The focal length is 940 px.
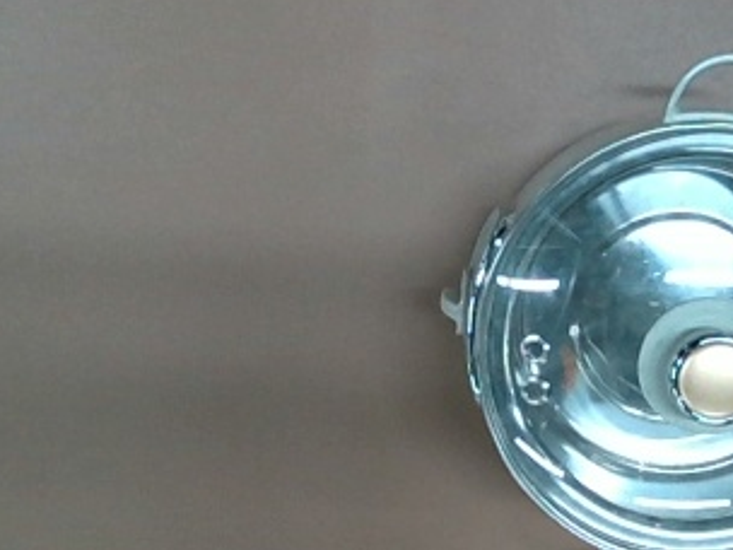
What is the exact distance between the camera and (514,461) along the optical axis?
493 mm

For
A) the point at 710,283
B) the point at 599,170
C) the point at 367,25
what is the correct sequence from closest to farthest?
1. the point at 599,170
2. the point at 710,283
3. the point at 367,25

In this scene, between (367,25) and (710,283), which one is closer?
(710,283)

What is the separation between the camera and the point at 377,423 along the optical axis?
640mm

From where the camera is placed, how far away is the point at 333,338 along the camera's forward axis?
0.638 metres

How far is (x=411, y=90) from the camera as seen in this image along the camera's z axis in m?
0.606

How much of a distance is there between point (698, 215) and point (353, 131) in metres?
0.227

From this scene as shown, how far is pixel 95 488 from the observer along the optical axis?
68.5 cm

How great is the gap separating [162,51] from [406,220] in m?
0.190

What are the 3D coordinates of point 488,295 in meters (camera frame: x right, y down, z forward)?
(0.066, 0.011, 0.499)

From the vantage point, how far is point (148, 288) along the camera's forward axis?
65.8 cm

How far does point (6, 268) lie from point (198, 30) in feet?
0.685

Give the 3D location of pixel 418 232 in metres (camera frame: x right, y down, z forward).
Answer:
(0.035, -0.028, 0.617)

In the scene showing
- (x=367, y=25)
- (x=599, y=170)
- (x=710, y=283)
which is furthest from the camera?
(x=367, y=25)

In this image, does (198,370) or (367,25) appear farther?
(198,370)

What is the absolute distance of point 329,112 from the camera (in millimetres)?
618

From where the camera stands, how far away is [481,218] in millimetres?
608

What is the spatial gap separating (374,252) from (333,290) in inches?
1.50

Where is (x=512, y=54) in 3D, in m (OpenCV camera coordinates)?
(0.093, -0.140, 0.590)

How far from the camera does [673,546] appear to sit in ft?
1.611

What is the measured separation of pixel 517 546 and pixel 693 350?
0.262 m

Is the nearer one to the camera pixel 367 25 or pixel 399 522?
pixel 367 25

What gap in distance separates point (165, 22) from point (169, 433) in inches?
10.74
